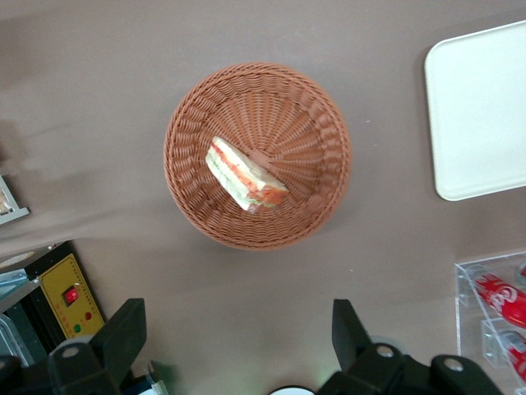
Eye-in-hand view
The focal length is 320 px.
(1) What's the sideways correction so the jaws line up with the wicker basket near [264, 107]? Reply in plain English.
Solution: To be in line with the wicker basket near [264, 107], the fingertips should slide 0.013 m to the right.
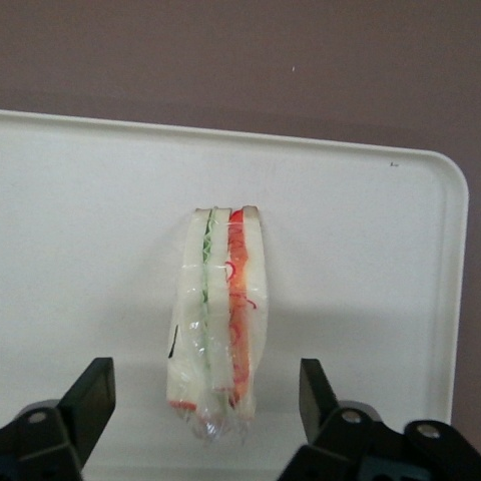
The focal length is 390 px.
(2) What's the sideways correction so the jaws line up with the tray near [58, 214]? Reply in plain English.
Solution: To be in line with the tray near [58, 214], the fingertips should slide 0.112 m to the left.
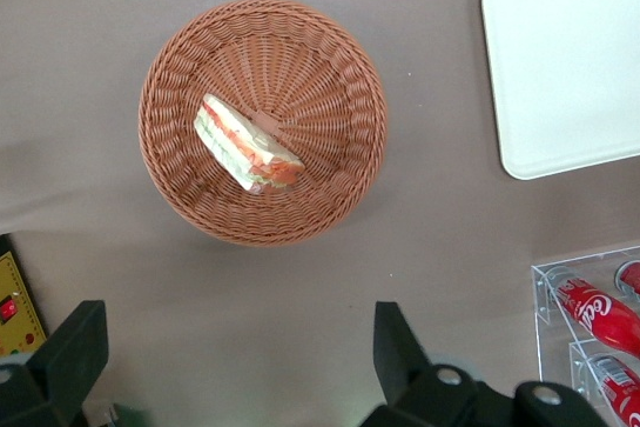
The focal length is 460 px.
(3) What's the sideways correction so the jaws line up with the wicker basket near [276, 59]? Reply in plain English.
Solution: To be in line with the wicker basket near [276, 59], the fingertips should slide 0.013 m to the right.
